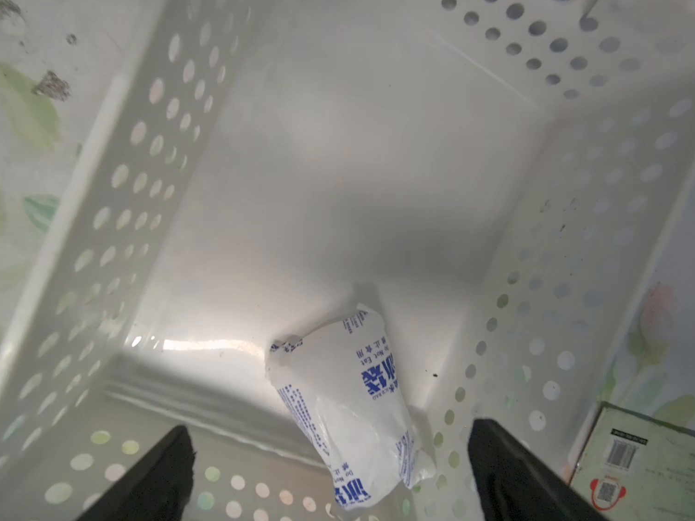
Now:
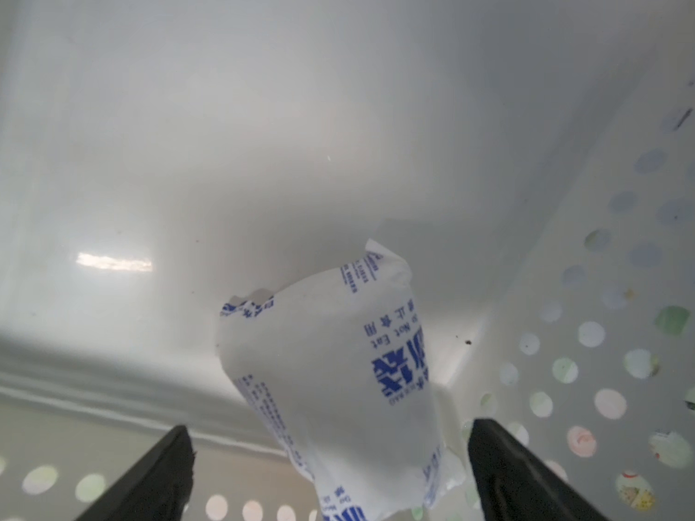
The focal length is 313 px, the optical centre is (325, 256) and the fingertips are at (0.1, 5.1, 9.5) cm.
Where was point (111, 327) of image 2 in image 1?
[205, 361]
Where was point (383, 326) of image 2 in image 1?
[367, 351]
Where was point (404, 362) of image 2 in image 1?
[380, 374]
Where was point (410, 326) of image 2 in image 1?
[383, 352]
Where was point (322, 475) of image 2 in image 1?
[334, 453]
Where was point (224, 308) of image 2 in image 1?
[271, 347]
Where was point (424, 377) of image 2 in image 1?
[394, 385]
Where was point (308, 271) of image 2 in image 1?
[322, 324]
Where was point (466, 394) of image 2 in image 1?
[436, 413]
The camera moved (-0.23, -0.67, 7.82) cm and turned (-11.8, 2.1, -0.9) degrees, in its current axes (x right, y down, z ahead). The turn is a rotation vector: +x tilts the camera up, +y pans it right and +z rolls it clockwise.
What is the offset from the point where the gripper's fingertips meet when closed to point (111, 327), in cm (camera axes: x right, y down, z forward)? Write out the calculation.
In image 1: (205, 361)
Lens distortion: small
With the camera's turn undone = (205, 361) rotated by (11.8, -2.1, 0.9) degrees = (196, 292)
Disparity in x = 196 − 111 = 85 px
Pixels from centre = 196 − 325 = -129 px
Depth = (focal length × move right − pixels from centre × move ahead) ÷ disparity = (313 × (-0.23) − (-129) × 7.82) ÷ 85 = (-71.99 − (-1008.78)) ÷ 85 = 936.79 ÷ 85 = 11.0 cm
Right of the camera ≈ -7.6 cm
Down from the camera ≈ 2.3 cm
From the fingertips = (right, down, depth) − fingertips = (-7.6, 2.3, 11.0) − (0.1, 5.1, 9.5) = (-7.7, -2.8, 1.5) cm
If I closed now, would that point be between the fingertips? no
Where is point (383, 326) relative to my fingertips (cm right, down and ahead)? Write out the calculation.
In image 1: (367, 351)
Lens distortion: small, but non-square pixels can throw off triangulation
Depth by eye ≈ 9.8 cm
Right of the camera ≈ 1.8 cm
Down from the camera ≈ 2.0 cm
From the fingertips = (right, down, depth) − fingertips = (1.8, 2.0, 9.8) − (0.1, 5.1, 9.5) = (1.7, -3.1, 0.3) cm
If I closed now, would that point be between the fingertips? no
